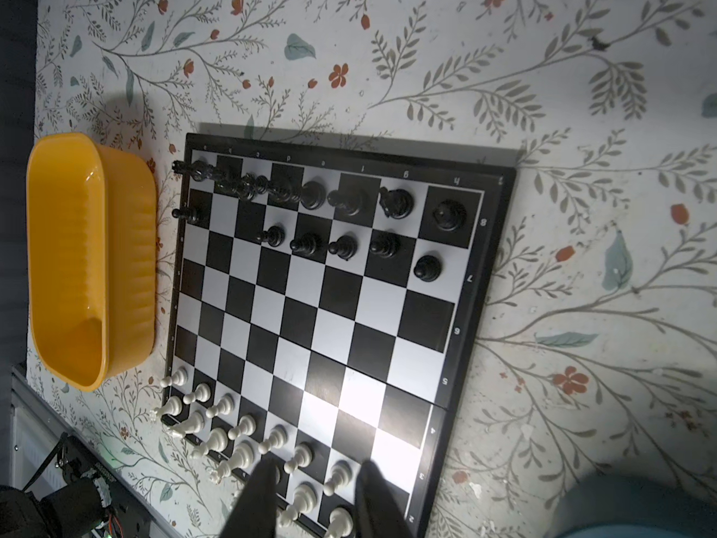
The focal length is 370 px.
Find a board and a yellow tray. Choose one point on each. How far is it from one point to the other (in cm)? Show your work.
Board: at (333, 342), depth ≈ 27.4 cm
Yellow tray: at (104, 290), depth ≈ 34.8 cm
Gap across the image ≈ 21.6 cm
Depth gap = 34.8 - 27.4 = 7.4 cm
Total distance = sqrt(gap across the image^2 + depth gap^2) = sqrt(21.6^2 + 7.4^2) = 22.8 cm
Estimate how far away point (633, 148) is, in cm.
18.9
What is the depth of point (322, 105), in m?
0.283
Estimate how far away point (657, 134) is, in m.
0.184
